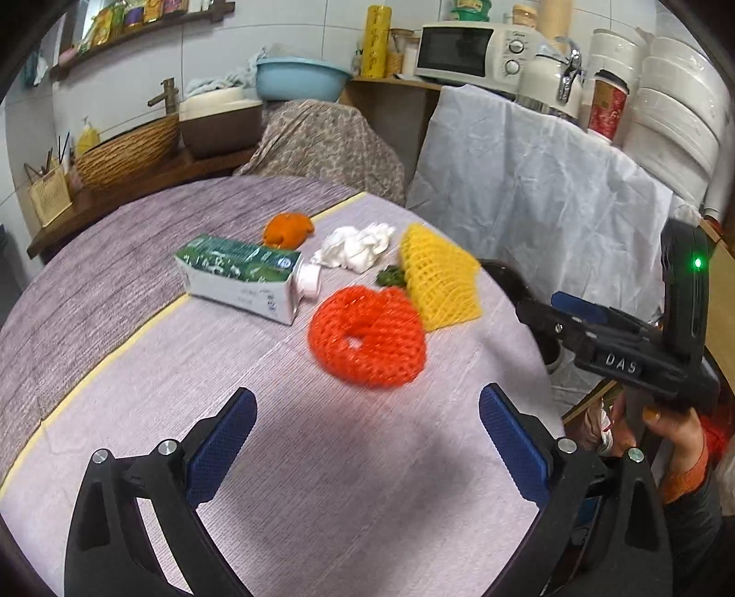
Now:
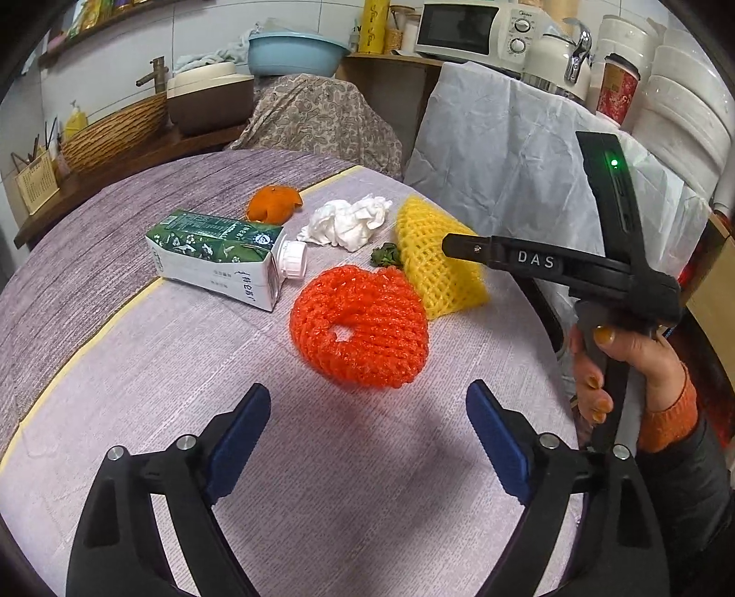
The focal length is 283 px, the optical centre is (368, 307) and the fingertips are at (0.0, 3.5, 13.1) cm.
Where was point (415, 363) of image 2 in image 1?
[414, 365]
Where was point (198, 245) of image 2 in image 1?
[226, 267]
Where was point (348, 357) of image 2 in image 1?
[359, 360]
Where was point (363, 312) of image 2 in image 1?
[370, 325]
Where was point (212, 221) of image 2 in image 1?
[237, 245]
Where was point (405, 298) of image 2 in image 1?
[406, 312]
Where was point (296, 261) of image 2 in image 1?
[312, 282]
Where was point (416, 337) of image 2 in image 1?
[415, 344]
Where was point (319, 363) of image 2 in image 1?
[335, 366]
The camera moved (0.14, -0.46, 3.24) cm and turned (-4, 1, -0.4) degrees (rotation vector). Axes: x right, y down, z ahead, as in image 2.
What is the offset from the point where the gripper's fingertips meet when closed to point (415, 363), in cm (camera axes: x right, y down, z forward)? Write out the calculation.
Same point in image 1: (414, 365)
Lens distortion: small
With the camera's turn undone = (414, 365) rotated by (4, -1, 0.4) degrees = (408, 345)
Parallax in y = 345 - 363 = -18 px
Pixels from centre = 345 - 307 = 38 px
Depth = (focal length * move down - pixels from centre * move ahead) / parallax = (283 * (-0.46) - 38 * 3.24) / (-18) = (-130.18 - 123.12) / (-18) = -253.3 / (-18) = 14.1 cm
Right of the camera = (x - centre x) * depth / focal length = (415 - 368) * 14.1 / 283 = 2.3 cm
Down from the camera = (y - centre y) * depth / focal length = (363 - 307) * 14.1 / 283 = 2.8 cm
Offset = (right, down, depth) - fingertips = (2.3, 2.8, 14.1) - (0.0, 3.5, 13.1) = (2.3, -0.7, 1.0) cm
Would closing now pinch that exact spot? maybe
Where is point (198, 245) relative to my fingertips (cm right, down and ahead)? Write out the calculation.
Same point in image 1: (226, 267)
Lens distortion: too large to triangulate
Depth by eye ≈ 16.4 cm
Right of the camera ≈ -11.6 cm
Down from the camera ≈ -4.2 cm
Offset = (right, down, depth) - fingertips = (-11.6, -4.2, 16.4) - (0.0, 3.5, 13.1) = (-11.6, -7.7, 3.3) cm
Would closing now pinch that exact spot? no
